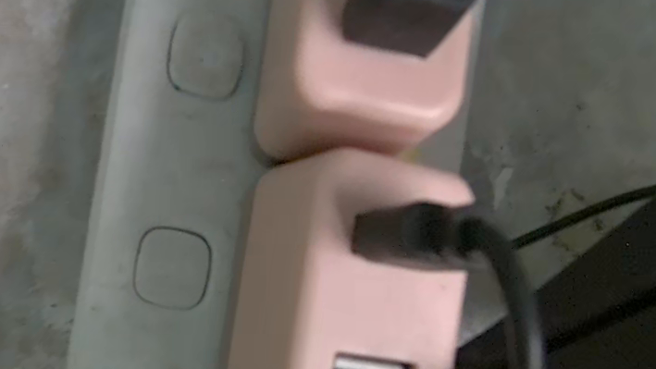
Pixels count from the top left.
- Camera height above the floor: 15.9 centimeters
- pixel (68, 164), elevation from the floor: 0.0 centimeters
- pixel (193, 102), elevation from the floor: 2.8 centimeters
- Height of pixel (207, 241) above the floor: 2.8 centimeters
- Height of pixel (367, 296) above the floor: 7.3 centimeters
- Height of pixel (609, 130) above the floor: 0.0 centimeters
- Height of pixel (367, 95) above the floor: 7.4 centimeters
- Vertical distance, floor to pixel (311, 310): 7.3 centimeters
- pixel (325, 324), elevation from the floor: 7.3 centimeters
